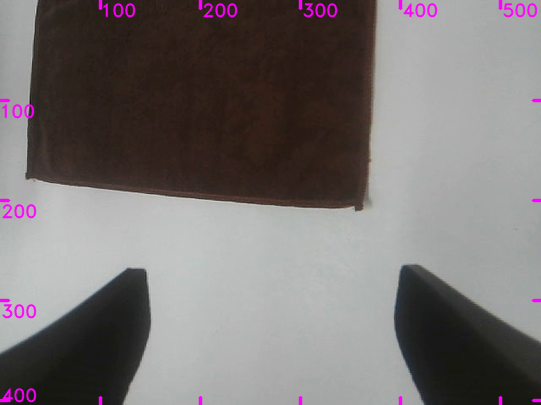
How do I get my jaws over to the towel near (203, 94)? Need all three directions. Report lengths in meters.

I'd say 0.05 m left, 0.02 m up and 0.23 m forward.

